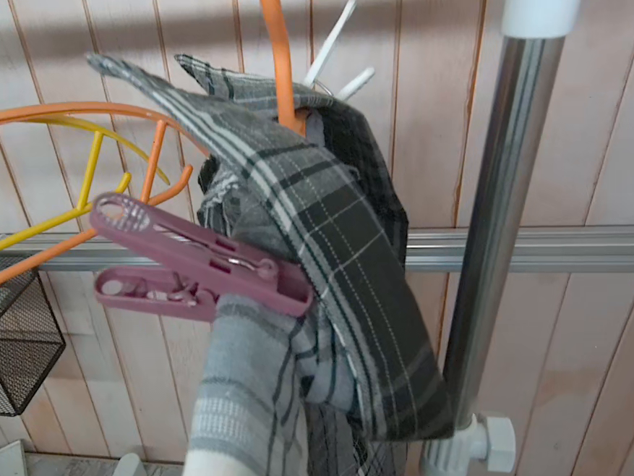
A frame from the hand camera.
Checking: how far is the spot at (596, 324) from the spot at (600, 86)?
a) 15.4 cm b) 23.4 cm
b
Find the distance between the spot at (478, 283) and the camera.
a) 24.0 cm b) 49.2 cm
a
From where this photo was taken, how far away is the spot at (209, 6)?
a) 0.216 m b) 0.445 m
b
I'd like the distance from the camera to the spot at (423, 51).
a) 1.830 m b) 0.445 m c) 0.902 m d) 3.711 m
b
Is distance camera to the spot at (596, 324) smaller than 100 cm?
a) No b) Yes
b
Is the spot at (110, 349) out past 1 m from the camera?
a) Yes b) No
b
